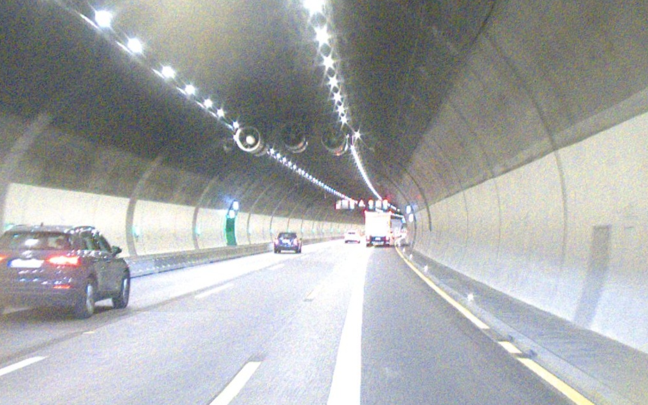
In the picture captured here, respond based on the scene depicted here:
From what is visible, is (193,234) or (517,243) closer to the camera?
(517,243)

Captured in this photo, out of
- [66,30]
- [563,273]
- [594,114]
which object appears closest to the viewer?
[594,114]

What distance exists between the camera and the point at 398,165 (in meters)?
68.0

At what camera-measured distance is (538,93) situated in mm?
19258

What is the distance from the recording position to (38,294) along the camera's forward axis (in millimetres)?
16414

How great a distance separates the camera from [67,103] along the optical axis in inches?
1487

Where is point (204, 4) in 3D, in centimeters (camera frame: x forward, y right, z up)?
(3221, -362, 577)

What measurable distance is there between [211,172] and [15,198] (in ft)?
114

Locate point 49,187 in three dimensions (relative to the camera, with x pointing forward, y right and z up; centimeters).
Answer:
(4221, -1092, 57)

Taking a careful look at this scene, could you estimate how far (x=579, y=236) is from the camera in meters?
18.5

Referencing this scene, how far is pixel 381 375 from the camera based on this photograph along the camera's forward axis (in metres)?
11.5

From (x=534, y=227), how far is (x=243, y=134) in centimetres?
4154

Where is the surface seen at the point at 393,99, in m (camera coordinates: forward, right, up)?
(39.83, 2.65, 3.75)

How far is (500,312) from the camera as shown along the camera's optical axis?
1940cm

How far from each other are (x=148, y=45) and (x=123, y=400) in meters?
29.4

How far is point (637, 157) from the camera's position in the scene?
14.3 m

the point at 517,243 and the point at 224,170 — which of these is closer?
the point at 517,243

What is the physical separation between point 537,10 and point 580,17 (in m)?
1.70

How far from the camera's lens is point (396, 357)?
13200 mm

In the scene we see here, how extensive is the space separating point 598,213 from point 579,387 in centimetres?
688

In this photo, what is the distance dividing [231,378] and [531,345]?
4772 millimetres

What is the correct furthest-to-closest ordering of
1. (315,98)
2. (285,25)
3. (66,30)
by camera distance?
(315,98)
(285,25)
(66,30)

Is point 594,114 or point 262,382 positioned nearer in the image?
point 262,382
